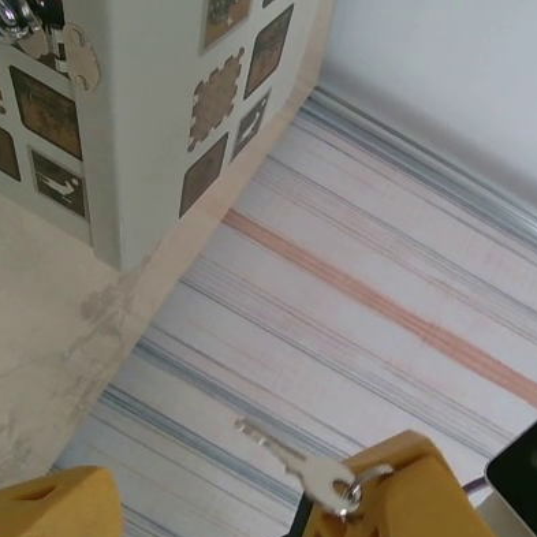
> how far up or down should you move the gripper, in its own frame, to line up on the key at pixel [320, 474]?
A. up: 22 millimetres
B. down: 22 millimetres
B. down: 22 millimetres
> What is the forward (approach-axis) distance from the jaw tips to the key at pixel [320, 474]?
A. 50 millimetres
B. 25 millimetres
B. 25 millimetres
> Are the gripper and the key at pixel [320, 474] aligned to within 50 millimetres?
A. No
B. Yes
B. Yes
